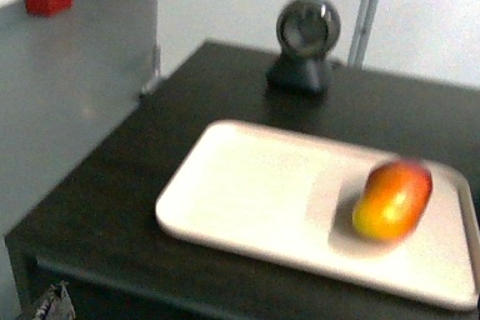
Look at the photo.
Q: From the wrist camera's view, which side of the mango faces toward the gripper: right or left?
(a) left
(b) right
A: a
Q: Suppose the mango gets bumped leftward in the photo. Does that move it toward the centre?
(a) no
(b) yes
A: b
